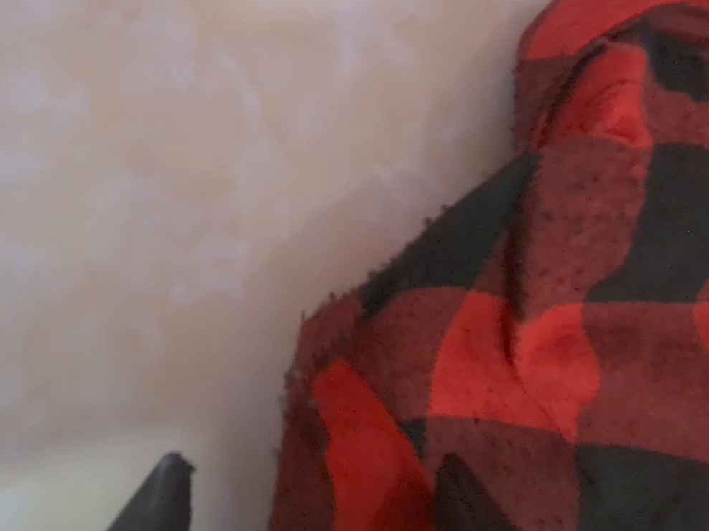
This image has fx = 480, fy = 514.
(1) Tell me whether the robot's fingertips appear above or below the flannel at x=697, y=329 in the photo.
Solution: In the photo, the robot's fingertips are below the flannel at x=697, y=329.
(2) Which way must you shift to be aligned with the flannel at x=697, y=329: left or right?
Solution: To center on the flannel at x=697, y=329, the arm must translate right.
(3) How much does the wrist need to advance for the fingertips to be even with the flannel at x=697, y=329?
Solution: The forward offset of the flannel at x=697, y=329 from the gripper's fingertips along the gripper's axis is 1.1 inches.
